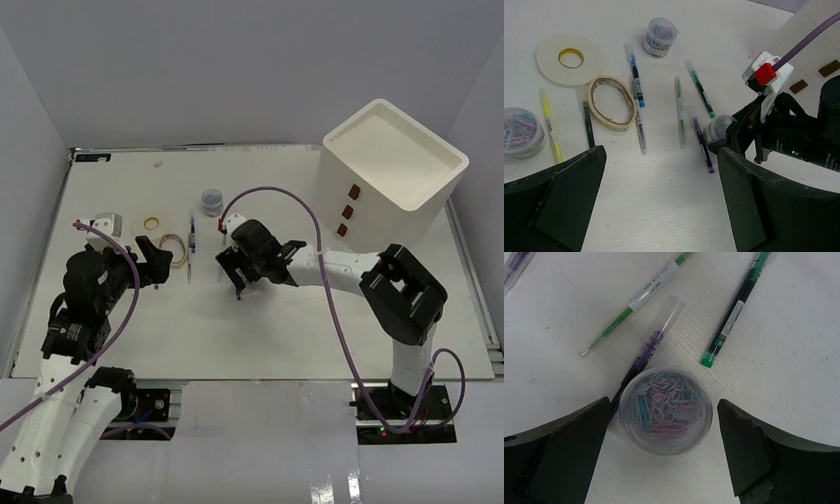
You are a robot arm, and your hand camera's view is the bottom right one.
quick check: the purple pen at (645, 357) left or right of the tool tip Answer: I'd say left.
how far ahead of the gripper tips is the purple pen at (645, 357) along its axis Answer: Still 0.04 m.
